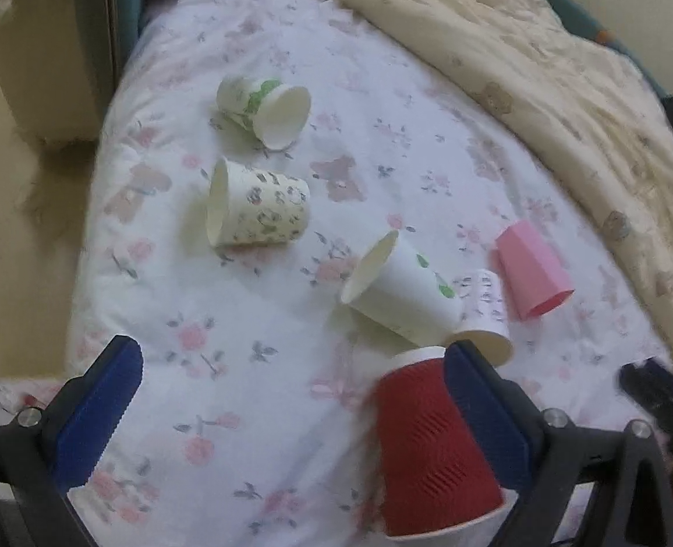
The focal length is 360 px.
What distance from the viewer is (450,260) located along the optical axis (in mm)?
355

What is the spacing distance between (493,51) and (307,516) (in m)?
0.67

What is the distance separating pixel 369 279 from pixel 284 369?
0.09 meters

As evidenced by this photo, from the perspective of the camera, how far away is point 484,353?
0.27 metres

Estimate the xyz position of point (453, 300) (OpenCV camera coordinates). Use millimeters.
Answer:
(91, 22, 268)

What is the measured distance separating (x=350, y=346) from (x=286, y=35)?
17.54 inches

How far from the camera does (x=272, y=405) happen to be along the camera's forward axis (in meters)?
0.23

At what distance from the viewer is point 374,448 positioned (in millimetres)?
245

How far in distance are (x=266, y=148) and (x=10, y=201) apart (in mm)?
847

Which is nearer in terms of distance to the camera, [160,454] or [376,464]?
[160,454]

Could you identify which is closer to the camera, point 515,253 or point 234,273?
point 234,273

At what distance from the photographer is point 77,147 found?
0.76 meters

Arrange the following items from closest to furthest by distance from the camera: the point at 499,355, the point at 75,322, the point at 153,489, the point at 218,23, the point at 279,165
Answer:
the point at 153,489
the point at 75,322
the point at 499,355
the point at 279,165
the point at 218,23

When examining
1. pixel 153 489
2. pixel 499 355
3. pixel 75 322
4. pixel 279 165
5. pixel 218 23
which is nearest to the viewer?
pixel 153 489

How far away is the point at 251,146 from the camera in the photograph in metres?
0.34

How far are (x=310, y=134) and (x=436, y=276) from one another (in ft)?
0.70

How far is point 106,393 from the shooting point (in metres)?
0.08

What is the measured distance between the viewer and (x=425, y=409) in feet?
0.69

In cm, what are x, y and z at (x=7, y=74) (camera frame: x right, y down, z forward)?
(-70.1, -41.7, 43.0)

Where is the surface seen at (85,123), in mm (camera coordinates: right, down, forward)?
(-590, -349, 641)

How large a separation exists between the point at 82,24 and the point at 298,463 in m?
0.53

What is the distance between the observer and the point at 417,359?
0.24m
